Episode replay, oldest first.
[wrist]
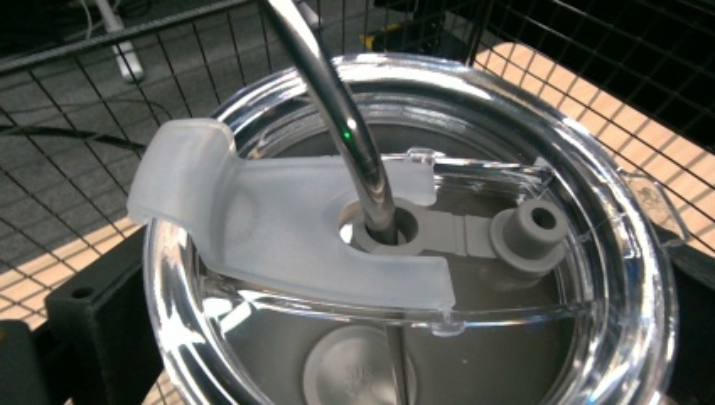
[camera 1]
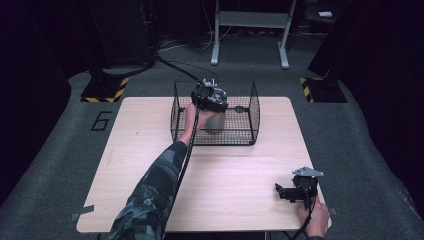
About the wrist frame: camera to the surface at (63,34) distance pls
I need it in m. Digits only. 1.44
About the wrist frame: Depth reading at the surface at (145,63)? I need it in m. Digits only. 1.47
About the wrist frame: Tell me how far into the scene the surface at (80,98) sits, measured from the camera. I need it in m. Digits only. 1.28
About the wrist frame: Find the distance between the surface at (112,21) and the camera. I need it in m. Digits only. 1.45
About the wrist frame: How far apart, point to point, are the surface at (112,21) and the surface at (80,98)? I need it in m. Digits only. 0.39
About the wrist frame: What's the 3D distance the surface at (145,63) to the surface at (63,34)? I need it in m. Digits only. 0.33
